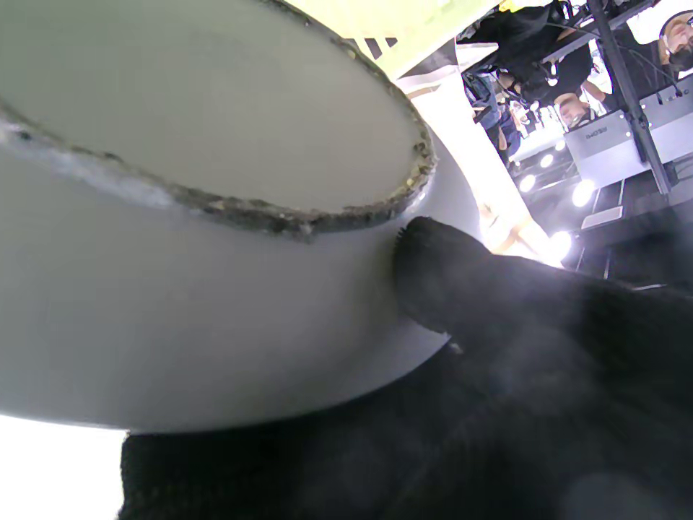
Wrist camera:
pixel (78, 305) depth estimate:
0.072 m.
distance camera to pixel (328, 308):
0.091 m.
lens-to-pixel (367, 314) distance:
0.097 m.
pixel (281, 431) depth value:
0.079 m.
pixel (60, 387) range from camera:
0.068 m.
camera range to pixel (36, 362):
0.068 m.
